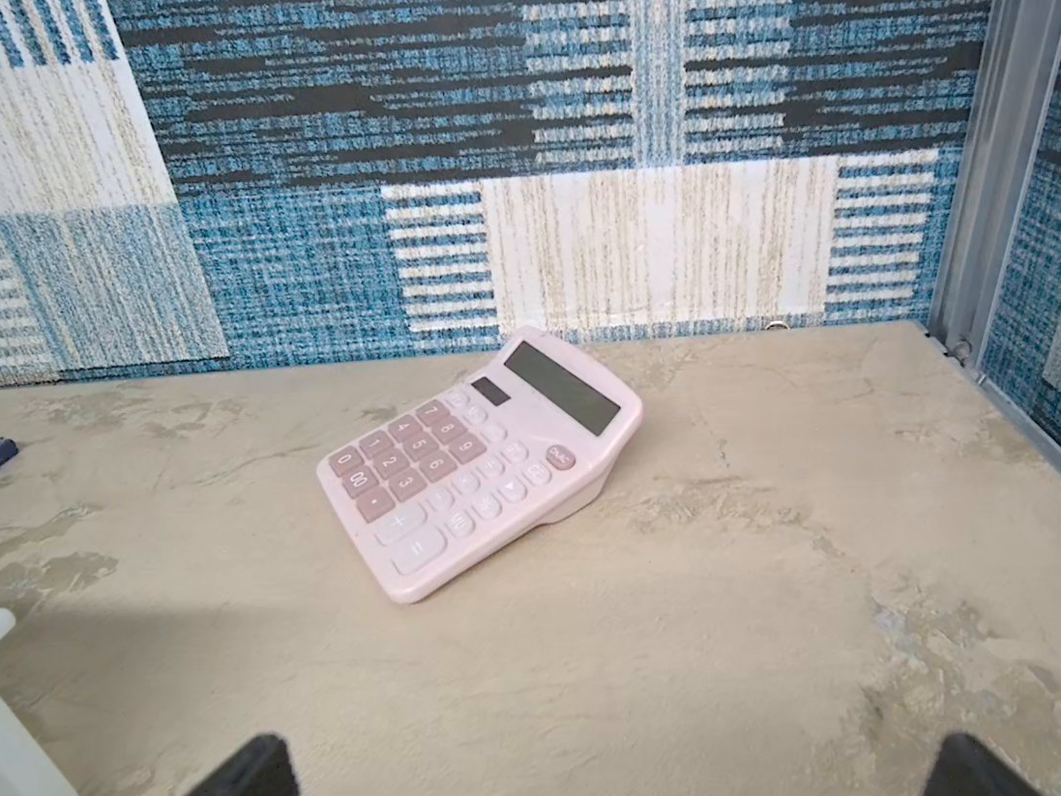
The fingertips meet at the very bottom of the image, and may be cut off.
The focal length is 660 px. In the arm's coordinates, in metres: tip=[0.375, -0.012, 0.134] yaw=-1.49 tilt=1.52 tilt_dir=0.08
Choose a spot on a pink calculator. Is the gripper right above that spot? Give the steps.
Pink calculator: pixel (489, 460)
Spot straight below the gripper: below the image
Offset right in the image ≈ -0.060 m
Offset up in the image ≈ 0.209 m
Image right, in the arm's axes = (cos(yaw), sin(yaw)) = (cos(-1.49), sin(-1.49)) = (0.081, -0.997)
Image up, in the arm's axes = (-sin(yaw), cos(yaw)) = (0.997, 0.081)
Move = offset right * image right + offset up * image up = -0.060 * (0.081, -0.997) + 0.209 * (0.997, 0.081) = (0.204, 0.077) m
Target = tip + move = (0.375, -0.012) + (0.204, 0.077) = (0.579, 0.065) m
Length of the move = sqrt(0.204^2 + 0.077^2) = 0.218 m
Lined up (within 0.02 m)? 0.218 >= 0.02, so no
